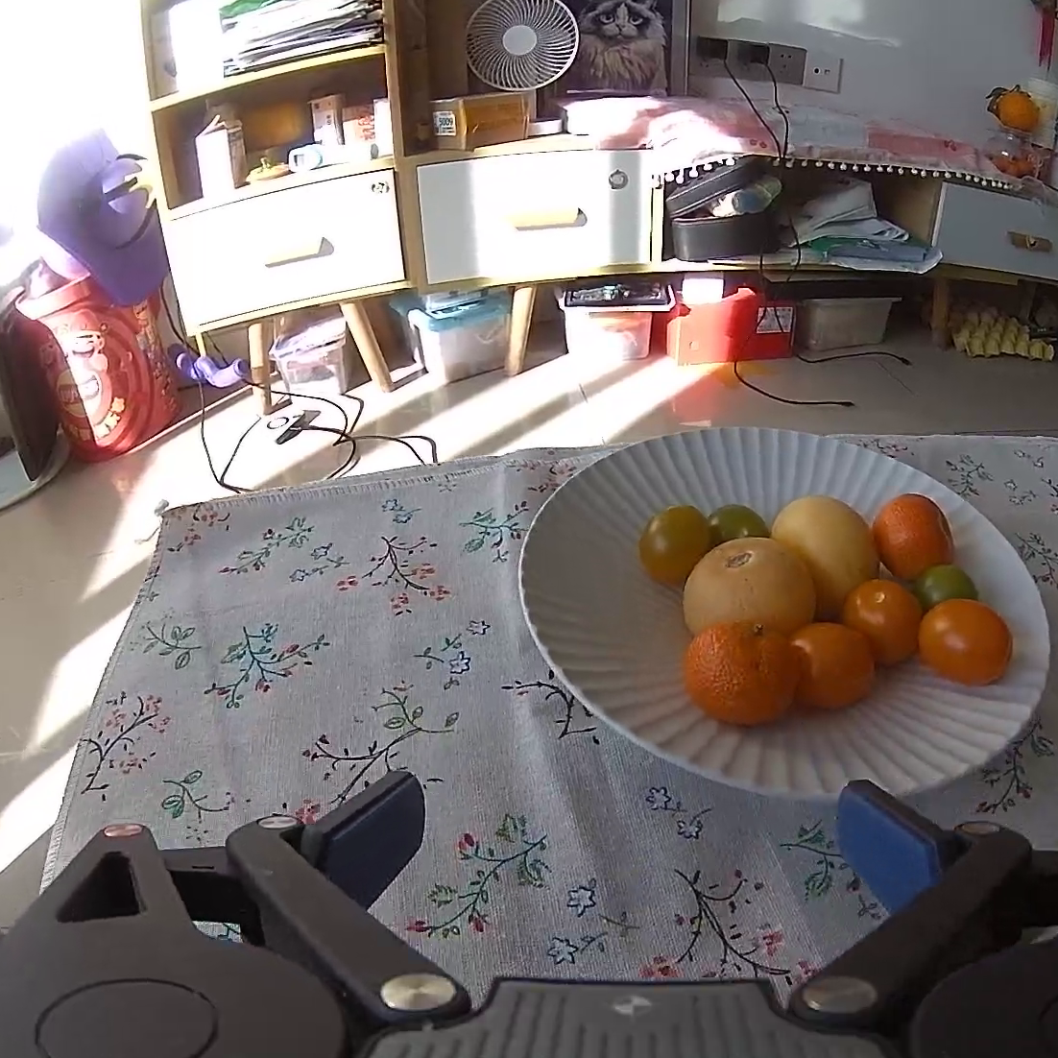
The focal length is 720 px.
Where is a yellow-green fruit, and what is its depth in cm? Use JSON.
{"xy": [827, 533], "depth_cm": 27.4}
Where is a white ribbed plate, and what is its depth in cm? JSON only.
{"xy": [608, 628], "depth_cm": 26.6}
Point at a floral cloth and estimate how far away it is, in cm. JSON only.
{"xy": [315, 641], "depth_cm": 28.5}
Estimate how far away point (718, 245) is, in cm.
105.6
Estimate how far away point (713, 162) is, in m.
0.958
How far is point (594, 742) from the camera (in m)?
0.252
